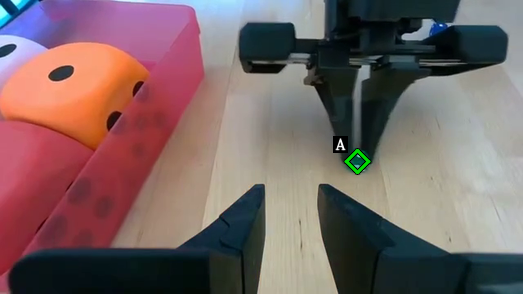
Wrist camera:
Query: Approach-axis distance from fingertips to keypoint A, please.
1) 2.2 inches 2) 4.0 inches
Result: 2
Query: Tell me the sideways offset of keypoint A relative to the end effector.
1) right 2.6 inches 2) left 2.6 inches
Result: 1
